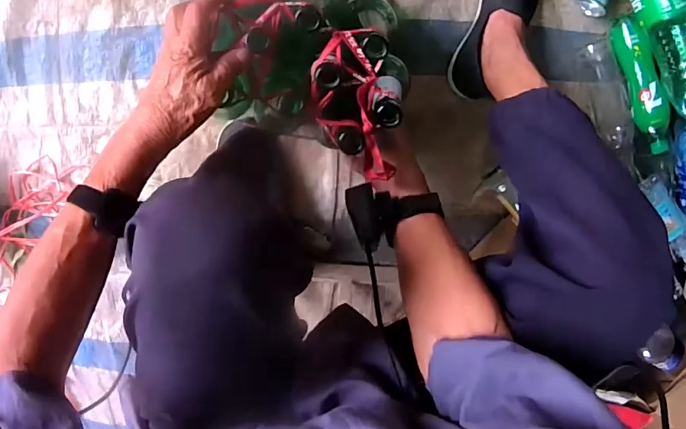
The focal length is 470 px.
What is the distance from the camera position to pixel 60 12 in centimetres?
60.1

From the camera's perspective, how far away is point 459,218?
800mm

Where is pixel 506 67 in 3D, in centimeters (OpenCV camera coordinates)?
(22.2, -18.7, 58.0)

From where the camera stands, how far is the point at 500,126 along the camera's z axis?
551 millimetres

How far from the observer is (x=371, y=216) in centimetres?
49.8

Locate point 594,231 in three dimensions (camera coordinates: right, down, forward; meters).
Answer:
(0.217, 0.022, 0.366)

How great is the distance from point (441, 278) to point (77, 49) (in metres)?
0.63

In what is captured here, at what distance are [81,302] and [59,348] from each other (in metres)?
0.04

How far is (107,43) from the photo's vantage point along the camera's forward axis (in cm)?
62.2

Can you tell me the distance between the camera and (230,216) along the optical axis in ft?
0.90

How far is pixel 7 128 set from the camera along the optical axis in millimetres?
664

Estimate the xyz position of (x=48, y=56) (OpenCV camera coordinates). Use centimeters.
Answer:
(-47.5, -24.7, 62.5)

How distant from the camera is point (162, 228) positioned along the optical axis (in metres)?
0.27

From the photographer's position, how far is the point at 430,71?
0.68 m
